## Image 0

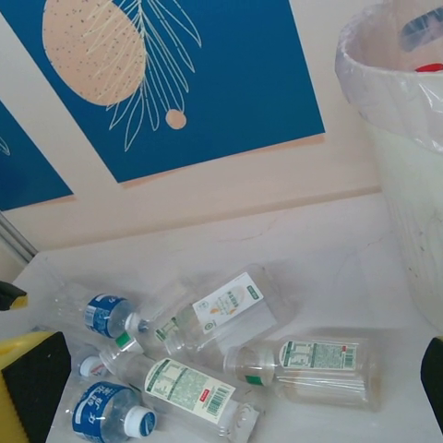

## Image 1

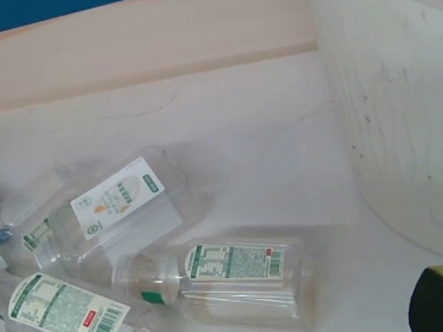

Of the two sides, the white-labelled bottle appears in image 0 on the right.
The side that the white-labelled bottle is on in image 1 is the left.
